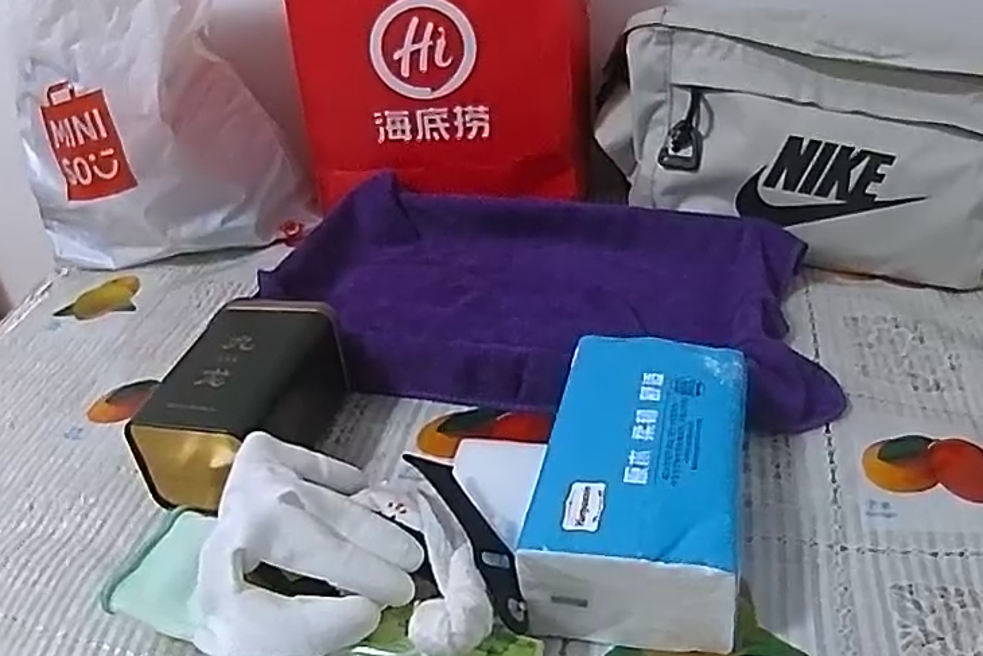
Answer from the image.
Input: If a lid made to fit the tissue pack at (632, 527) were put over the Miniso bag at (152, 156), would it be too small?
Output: yes
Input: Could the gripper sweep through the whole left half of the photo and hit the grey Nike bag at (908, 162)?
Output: no
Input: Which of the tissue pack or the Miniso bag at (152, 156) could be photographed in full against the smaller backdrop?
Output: the tissue pack
